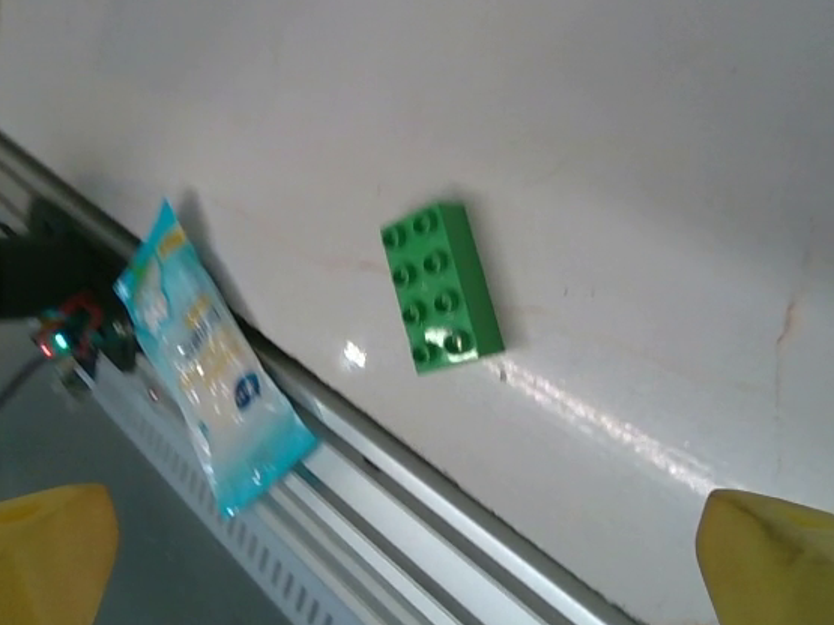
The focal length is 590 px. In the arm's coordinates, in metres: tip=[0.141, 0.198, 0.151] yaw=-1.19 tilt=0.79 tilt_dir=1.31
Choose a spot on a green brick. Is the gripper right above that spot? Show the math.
Green brick: at (450, 320)
Where the gripper would land: (656, 396)
Error right in the image ≈ -0.071 m
Error up in the image ≈ 0.023 m
Image right, in the arm's axes = (cos(yaw), sin(yaw)) = (cos(-1.19), sin(-1.19)) = (0.372, -0.928)
Image up, in the arm's axes = (-sin(yaw), cos(yaw)) = (0.928, 0.372)
Move = error right * image right + error up * image up = -0.071 * (0.372, -0.928) + 0.023 * (0.928, 0.372) = (-0.005, 0.074) m
Target = tip + move = (0.141, 0.198) + (-0.005, 0.074) = (0.136, 0.272) m
Distance to move = sqrt((-0.005)^2 + 0.074^2) = 0.074 m
Lined up (within 0.02 m)? 0.074 >= 0.02, so no
